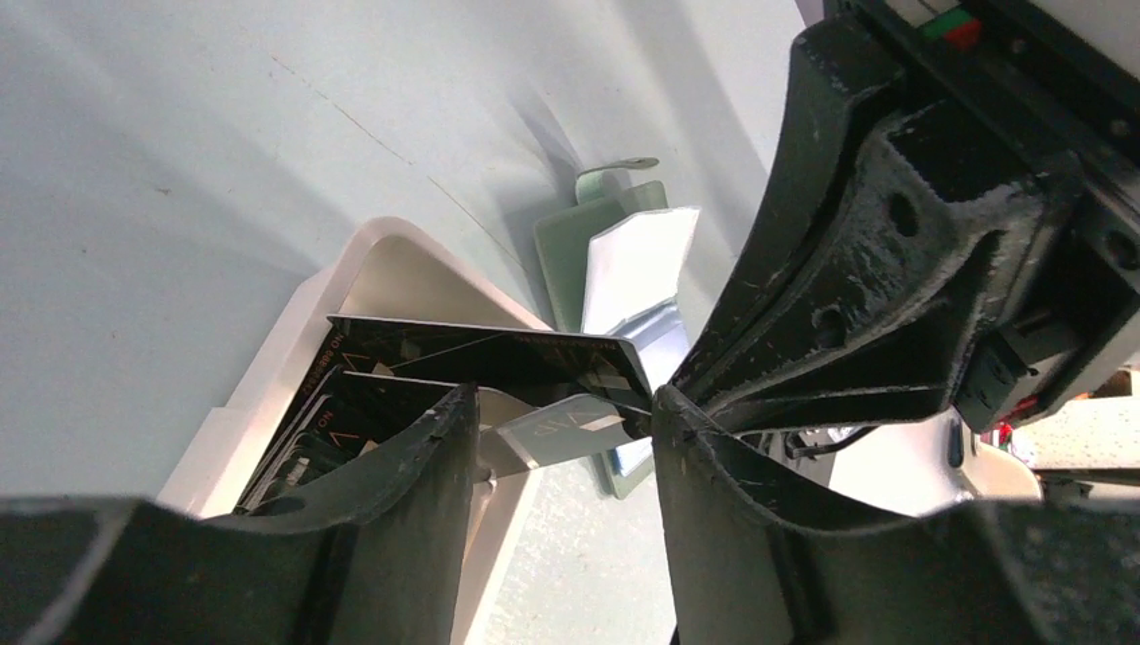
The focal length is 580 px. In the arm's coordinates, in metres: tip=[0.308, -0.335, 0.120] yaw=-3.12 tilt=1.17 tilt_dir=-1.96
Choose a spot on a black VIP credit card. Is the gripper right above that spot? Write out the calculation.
Black VIP credit card: at (543, 366)
Going straight down, the gripper lands at: (551, 397)
Error right in the image ≈ -0.005 m
Error up in the image ≈ 0.008 m
Image right, in the arm's axes = (cos(yaw), sin(yaw)) = (cos(-3.12), sin(-3.12)) = (-1.000, -0.022)
Image up, in the arm's axes = (-sin(yaw), cos(yaw)) = (0.022, -1.000)
Move = error right * image right + error up * image up = -0.005 * (-1.000, -0.022) + 0.008 * (0.022, -1.000) = (0.005, -0.008) m
Target = tip + move = (0.308, -0.335) + (0.005, -0.008) = (0.313, -0.343) m
Length of the move = sqrt(0.005^2 + (-0.008)^2) = 0.009 m
Lined up (within 0.02 m)? 0.009 < 0.02, so yes
